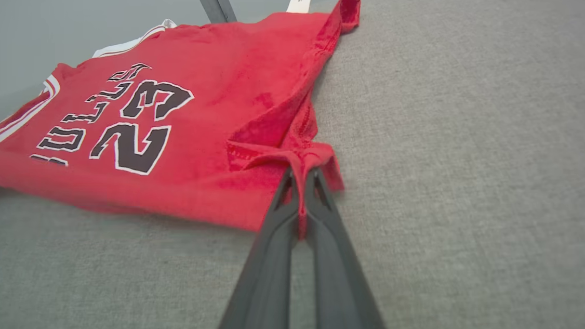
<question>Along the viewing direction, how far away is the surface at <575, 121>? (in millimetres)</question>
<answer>131 millimetres</answer>
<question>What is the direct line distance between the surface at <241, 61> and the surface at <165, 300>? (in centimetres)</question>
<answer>18.8 centimetres</answer>
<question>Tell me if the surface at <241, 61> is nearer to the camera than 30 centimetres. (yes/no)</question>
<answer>yes</answer>
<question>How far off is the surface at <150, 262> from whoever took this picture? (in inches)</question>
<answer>5.9 inches</answer>
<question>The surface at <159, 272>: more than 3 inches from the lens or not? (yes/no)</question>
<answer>yes</answer>
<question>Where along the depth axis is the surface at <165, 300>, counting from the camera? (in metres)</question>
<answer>0.138 metres</answer>
